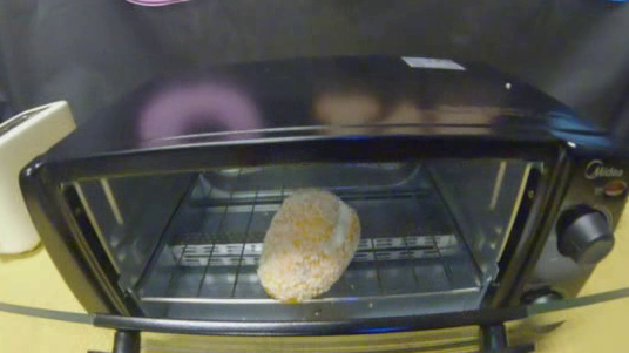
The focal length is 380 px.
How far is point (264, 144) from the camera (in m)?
0.16
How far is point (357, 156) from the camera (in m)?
0.16
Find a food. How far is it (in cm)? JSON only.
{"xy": [309, 244], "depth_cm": 21.9}
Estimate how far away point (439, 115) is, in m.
0.18
